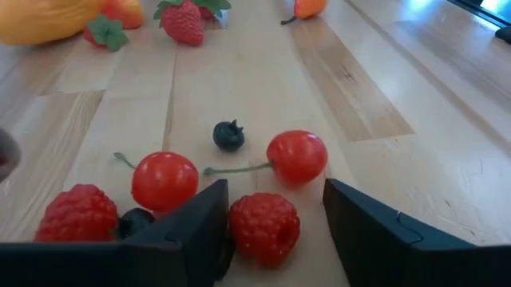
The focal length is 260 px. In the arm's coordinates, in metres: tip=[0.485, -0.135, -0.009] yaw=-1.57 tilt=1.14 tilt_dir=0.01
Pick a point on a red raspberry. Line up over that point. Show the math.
Red raspberry: at (263, 218)
Where the gripper would land: (281, 191)
Offset right in the picture ≈ -0.007 m
Offset up in the picture ≈ -0.020 m
Picture right, in the arm's axes = (cos(yaw), sin(yaw)) = (cos(-1.57), sin(-1.57)) = (0.001, -1.000)
Picture up, in the arm's axes = (-sin(yaw), cos(yaw)) = (1.000, 0.001)
Move = offset right * picture right + offset up * picture up = -0.007 * (0.001, -1.000) + (-0.020) * (1.000, 0.001) = (-0.020, 0.007) m
New position = tip + move = (0.485, -0.135) + (-0.020, 0.007) = (0.465, -0.128) m
Length of the move = sqrt((-0.020)^2 + 0.007^2) = 0.021 m
Already lined up (within 0.02 m)? 0.021 >= 0.02, so no
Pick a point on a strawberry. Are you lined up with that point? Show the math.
Strawberry: at (104, 33)
Where the gripper would land: (281, 191)
Offset right in the picture ≈ -0.129 m
Offset up in the picture ≈ 0.142 m
Picture right, in the arm's axes = (cos(yaw), sin(yaw)) = (cos(-1.57), sin(-1.57)) = (0.001, -1.000)
Picture up, in the arm's axes = (-sin(yaw), cos(yaw)) = (1.000, 0.001)
Move = offset right * picture right + offset up * picture up = -0.129 * (0.001, -1.000) + 0.142 * (1.000, 0.001) = (0.142, 0.129) m
New position = tip + move = (0.485, -0.135) + (0.142, 0.129) = (0.627, -0.006) m
Length of the move = sqrt(0.142^2 + 0.129^2) = 0.192 m
Lined up (within 0.02 m)? 0.192 >= 0.02, so no
